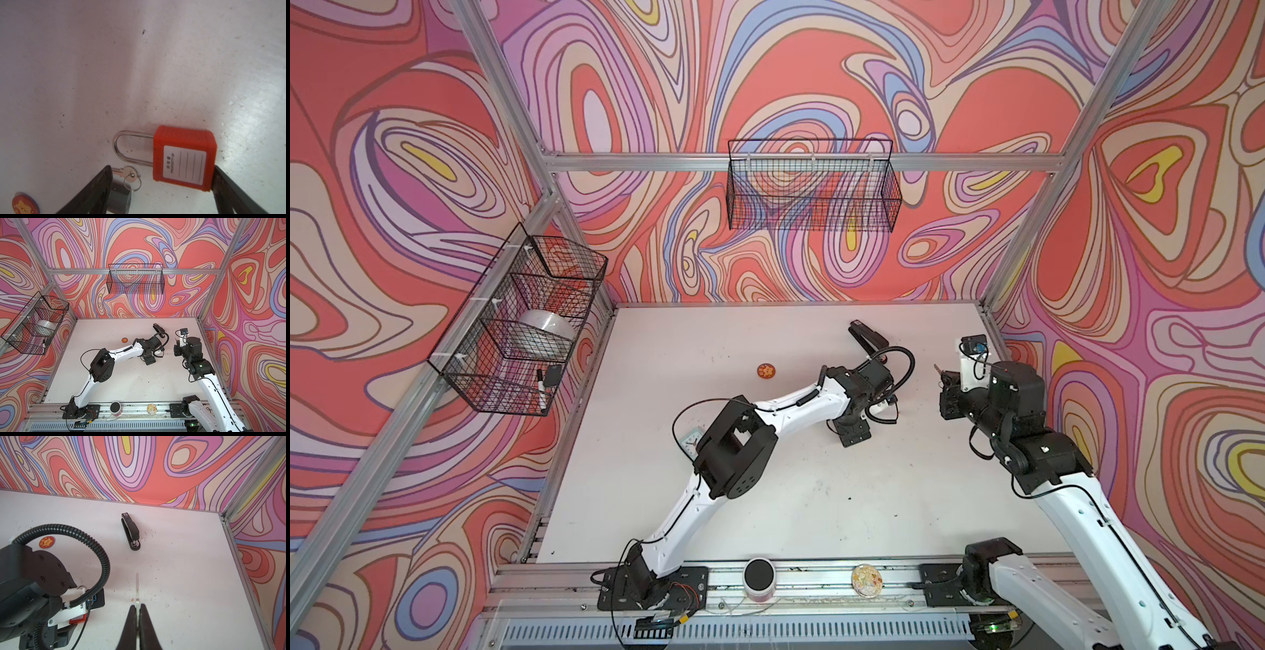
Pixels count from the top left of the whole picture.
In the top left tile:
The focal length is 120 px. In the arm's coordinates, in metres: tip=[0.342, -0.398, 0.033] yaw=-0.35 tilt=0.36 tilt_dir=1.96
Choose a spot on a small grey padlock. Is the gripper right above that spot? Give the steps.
Small grey padlock: at (118, 200)
Spot straight below the gripper: (159, 174)
Gap right in the picture ≈ -0.048 m
Gap up in the picture ≈ -0.049 m
Picture right, in the arm's axes = (cos(yaw), sin(yaw)) = (cos(-0.35), sin(-0.35)) = (0.939, -0.343)
Picture up, in the arm's axes = (-sin(yaw), cos(yaw)) = (0.343, 0.939)
Move = gap right × picture right + gap up × picture up = -0.048 × (0.939, -0.343) + (-0.049) × (0.343, 0.939) = (-0.062, -0.030) m
Target = tip + move = (0.342, -0.398) + (-0.062, -0.030) = (0.280, -0.428) m
Distance to move = √((-0.062)² + (-0.030)²) = 0.069 m
Lined up (within 0.02 m)? 0.069 ≥ 0.02, so no
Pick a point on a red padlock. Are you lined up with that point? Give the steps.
Red padlock: at (185, 157)
Spot straight below the gripper: (159, 174)
Gap right in the picture ≈ 0.019 m
Gap up in the picture ≈ 0.017 m
Picture right, in the arm's axes = (cos(yaw), sin(yaw)) = (cos(-0.35), sin(-0.35)) = (0.939, -0.343)
Picture up, in the arm's axes = (-sin(yaw), cos(yaw)) = (0.343, 0.939)
Move = gap right × picture right + gap up × picture up = 0.019 × (0.939, -0.343) + 0.017 × (0.343, 0.939) = (0.024, 0.009) m
Target = tip + move = (0.342, -0.398) + (0.024, 0.009) = (0.366, -0.389) m
Distance to move = √(0.024² + 0.009²) = 0.026 m
Lined up (within 0.02 m)? 0.026 ≥ 0.02, so no
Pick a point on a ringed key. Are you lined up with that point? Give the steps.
Ringed key: at (129, 173)
Spot straight below the gripper: (159, 174)
Gap right in the picture ≈ -0.039 m
Gap up in the picture ≈ -0.025 m
Picture right, in the arm's axes = (cos(yaw), sin(yaw)) = (cos(-0.35), sin(-0.35)) = (0.939, -0.343)
Picture up, in the arm's axes = (-sin(yaw), cos(yaw)) = (0.343, 0.939)
Move = gap right × picture right + gap up × picture up = -0.039 × (0.939, -0.343) + (-0.025) × (0.343, 0.939) = (-0.045, -0.010) m
Target = tip + move = (0.342, -0.398) + (-0.045, -0.010) = (0.297, -0.408) m
Distance to move = √((-0.045)² + (-0.010)²) = 0.046 m
Lined up (within 0.02 m)? 0.046 ≥ 0.02, so no
